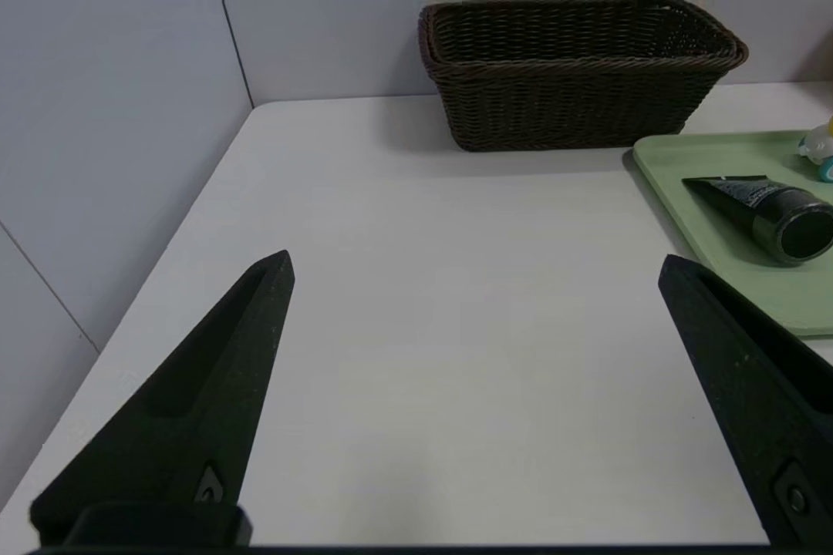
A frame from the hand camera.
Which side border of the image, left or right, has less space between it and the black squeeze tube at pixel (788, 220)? right
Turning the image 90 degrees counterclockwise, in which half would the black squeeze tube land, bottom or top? top
